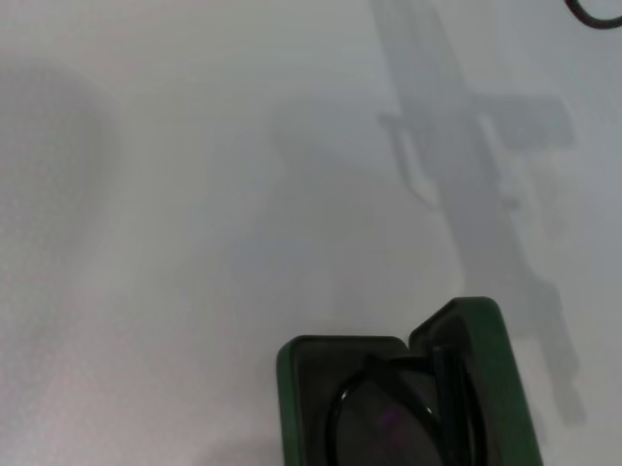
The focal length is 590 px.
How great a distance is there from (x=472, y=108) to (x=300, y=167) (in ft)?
0.52

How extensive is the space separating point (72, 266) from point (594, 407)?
30.4cm

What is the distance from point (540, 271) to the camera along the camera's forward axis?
1.255ft

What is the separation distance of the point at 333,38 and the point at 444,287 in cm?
17.6

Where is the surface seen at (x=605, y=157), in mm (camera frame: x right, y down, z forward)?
(218, -58, 450)

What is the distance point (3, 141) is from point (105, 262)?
68 millimetres

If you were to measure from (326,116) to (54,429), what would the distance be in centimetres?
22.1

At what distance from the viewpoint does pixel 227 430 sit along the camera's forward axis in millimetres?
255

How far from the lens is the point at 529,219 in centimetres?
39.7

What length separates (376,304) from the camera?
31.7 centimetres

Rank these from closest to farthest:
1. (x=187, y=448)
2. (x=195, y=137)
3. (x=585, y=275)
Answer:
(x=187, y=448) → (x=195, y=137) → (x=585, y=275)

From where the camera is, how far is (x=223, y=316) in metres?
0.27

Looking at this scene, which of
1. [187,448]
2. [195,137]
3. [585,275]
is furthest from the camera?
[585,275]

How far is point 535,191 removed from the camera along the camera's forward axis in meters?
0.41

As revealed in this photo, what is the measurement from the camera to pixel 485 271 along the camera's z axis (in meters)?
0.36

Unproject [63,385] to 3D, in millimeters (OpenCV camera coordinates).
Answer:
(-99, 59, 231)

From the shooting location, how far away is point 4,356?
0.23m

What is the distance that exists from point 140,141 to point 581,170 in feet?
1.04

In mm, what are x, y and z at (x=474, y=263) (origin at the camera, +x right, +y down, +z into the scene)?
(97, 18, 363)

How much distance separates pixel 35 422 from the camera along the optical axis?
8.74 inches

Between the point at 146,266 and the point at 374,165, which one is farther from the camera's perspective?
the point at 374,165
